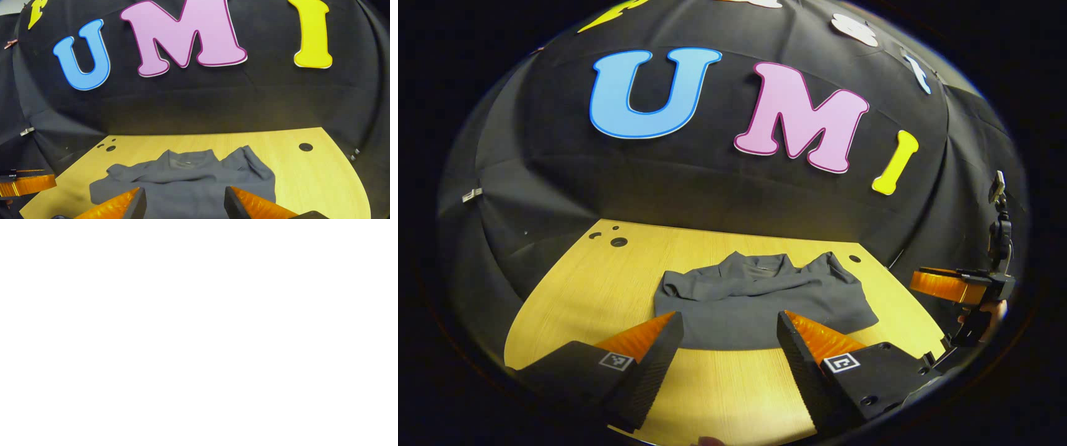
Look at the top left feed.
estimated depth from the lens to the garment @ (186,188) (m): 0.377
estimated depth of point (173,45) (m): 0.445
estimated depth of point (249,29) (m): 0.387
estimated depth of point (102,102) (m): 0.621
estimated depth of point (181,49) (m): 0.450
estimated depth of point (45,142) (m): 0.649
